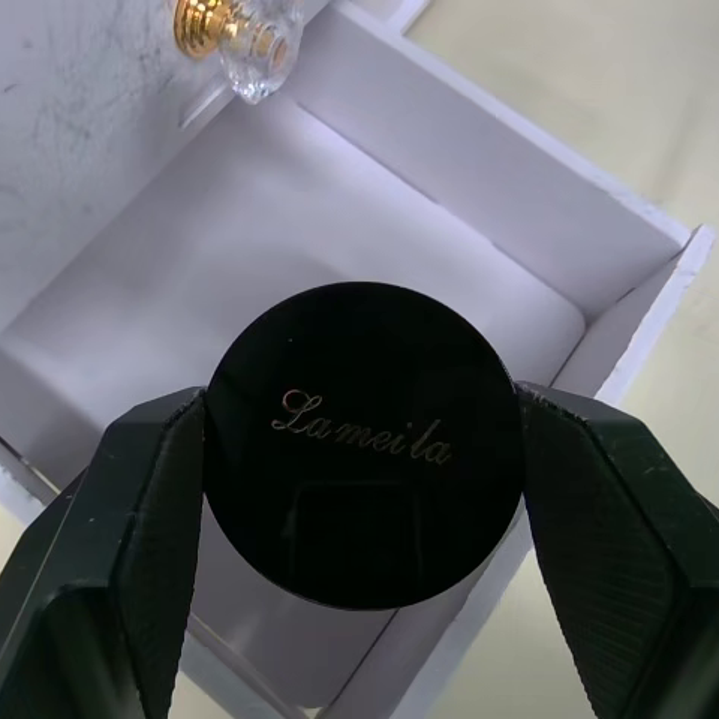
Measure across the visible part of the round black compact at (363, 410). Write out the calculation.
True span ≈ 4.9 cm
Edge pixels: (363, 283), (363, 608)
Apparent span = 608 - 283 = 325 px
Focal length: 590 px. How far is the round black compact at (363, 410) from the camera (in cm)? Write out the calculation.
Depth = focal length · true span / apparent span = 590 · 4.9 / 325 = 8.9 cm
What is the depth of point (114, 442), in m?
0.071
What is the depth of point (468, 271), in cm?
17.4
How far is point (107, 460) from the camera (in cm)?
6.8
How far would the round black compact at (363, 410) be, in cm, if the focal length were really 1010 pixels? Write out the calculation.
Depth = focal length · true span / apparent span = 1010 · 4.9 / 325 = 15.2 cm
